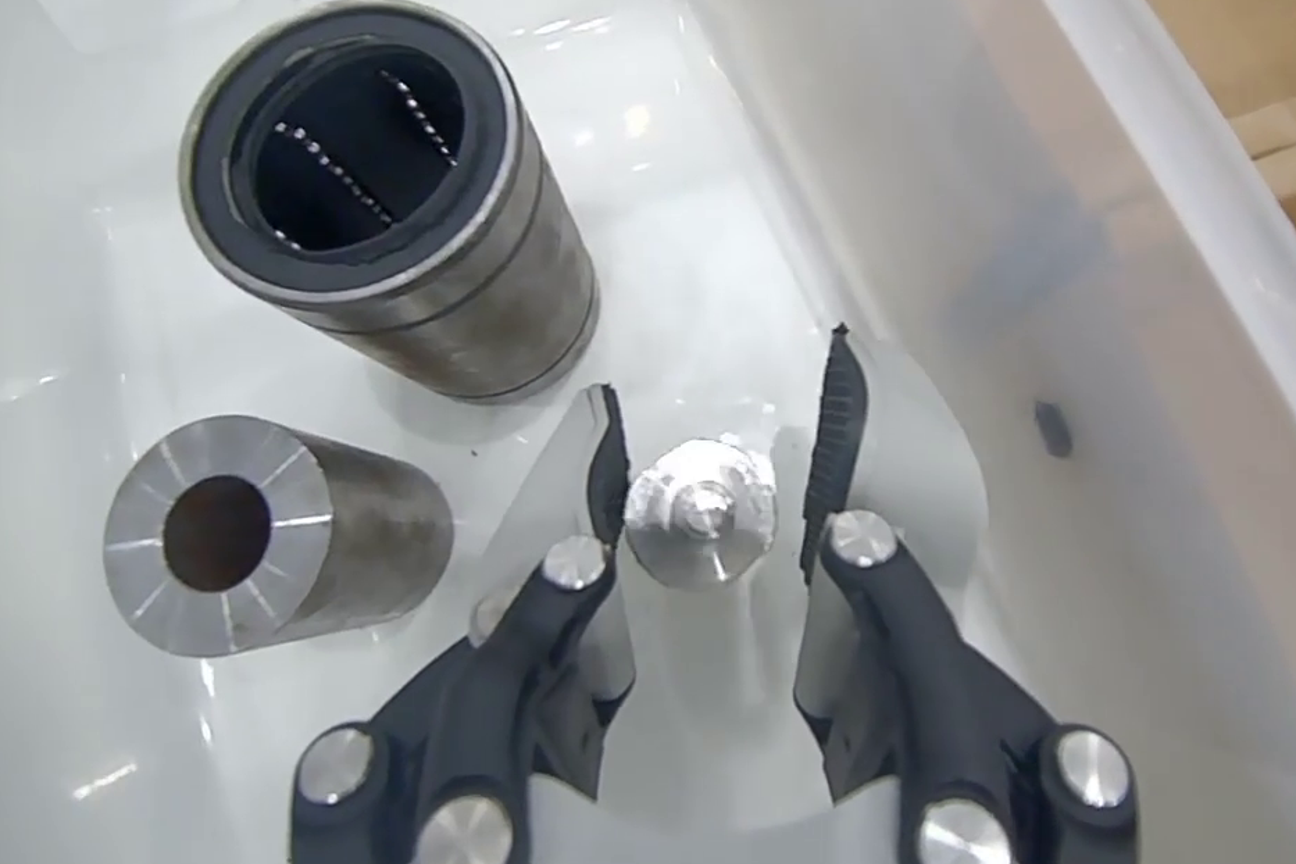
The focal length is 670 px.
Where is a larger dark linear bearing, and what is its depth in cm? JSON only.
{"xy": [364, 171], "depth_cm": 12.1}
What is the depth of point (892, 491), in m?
0.099
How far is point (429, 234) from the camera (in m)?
0.092
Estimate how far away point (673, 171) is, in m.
0.170
